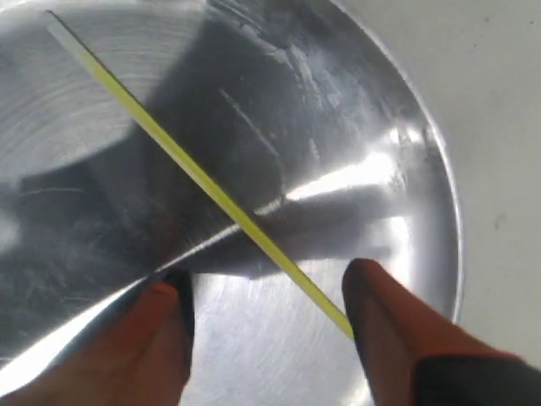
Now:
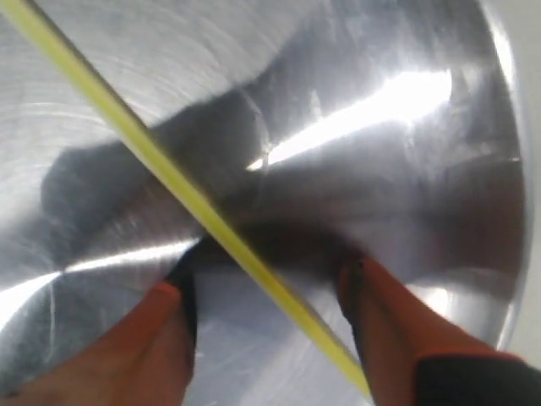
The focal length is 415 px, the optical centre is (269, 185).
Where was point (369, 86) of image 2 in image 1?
[346, 135]
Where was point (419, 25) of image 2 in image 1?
[373, 96]
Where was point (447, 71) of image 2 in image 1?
[394, 122]
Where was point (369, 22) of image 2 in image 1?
[342, 96]
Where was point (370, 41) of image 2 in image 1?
[344, 107]
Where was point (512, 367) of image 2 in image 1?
on the gripper
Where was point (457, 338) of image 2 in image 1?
on the gripper
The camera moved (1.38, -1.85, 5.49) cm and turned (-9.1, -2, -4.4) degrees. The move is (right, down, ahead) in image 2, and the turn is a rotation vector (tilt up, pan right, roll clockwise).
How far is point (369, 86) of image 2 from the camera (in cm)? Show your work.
Same point in image 1: (346, 135)
Lens distortion: small
Corrected for the turn = (346, 135) rotated by (9.1, 2, 4.4) degrees = (370, 73)
Disparity in y = 73 − 86 = -13 px
Pixels from centre = 73 − 185 = -112 px
Depth = (focal length × move down − pixels from centre × move ahead) / disparity = (415 × (-1.85) − (-112) × 5.49) / (-13) = (-767.75 − (-614.88)) / (-13) = -152.87 / (-13) = 11.8 cm
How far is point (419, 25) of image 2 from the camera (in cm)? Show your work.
Same point in image 1: (373, 96)
Lens distortion: small
Corrected for the turn = (373, 96) rotated by (9.1, 2, 4.4) degrees = (403, 32)
Disparity in x = 403 − 419 = -16 px
Pixels from centre = 403 − 269 = 134 px
Depth = (focal length × move right − pixels from centre × move ahead) / disparity = (415 × 1.38 − 134 × 5.49) / (-16) = (572.7 − 735.66) / (-16) = -162.96 / (-16) = 10.2 cm
